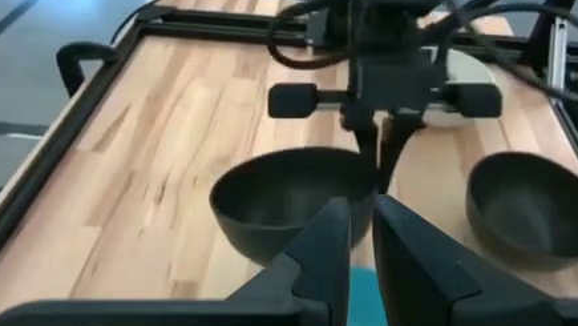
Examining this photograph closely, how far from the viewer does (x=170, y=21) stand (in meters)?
0.824

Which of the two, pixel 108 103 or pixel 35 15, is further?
pixel 35 15

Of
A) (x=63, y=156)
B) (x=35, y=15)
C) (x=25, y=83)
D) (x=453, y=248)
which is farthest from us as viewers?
(x=35, y=15)

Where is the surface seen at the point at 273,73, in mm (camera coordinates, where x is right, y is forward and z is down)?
(-26, 736, -153)

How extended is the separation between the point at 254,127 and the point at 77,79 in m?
0.321

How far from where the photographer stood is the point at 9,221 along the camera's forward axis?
51.0 centimetres

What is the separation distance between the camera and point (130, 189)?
0.560 metres

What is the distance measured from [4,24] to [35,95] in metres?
0.769

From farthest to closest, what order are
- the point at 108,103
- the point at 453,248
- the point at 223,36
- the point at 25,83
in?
1. the point at 25,83
2. the point at 223,36
3. the point at 108,103
4. the point at 453,248

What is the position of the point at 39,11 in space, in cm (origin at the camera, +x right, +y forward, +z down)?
(-148.2, 260.8, -90.4)

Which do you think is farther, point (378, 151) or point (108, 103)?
point (108, 103)

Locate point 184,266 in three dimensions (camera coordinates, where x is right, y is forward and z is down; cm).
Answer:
(-11.4, 48.7, 11.3)

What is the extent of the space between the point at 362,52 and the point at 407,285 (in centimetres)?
26.5

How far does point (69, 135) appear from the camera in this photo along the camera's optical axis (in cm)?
61.2

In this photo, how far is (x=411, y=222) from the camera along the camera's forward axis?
0.282 ft

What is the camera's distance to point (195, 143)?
619 mm

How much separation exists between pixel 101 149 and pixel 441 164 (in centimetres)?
47.2

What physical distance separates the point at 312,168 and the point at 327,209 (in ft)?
0.943

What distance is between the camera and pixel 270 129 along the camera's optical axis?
2.099 feet

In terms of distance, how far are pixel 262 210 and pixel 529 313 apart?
34.3 cm

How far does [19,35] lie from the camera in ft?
7.925

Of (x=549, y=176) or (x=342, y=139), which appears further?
(x=342, y=139)

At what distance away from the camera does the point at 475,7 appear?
0.697 meters
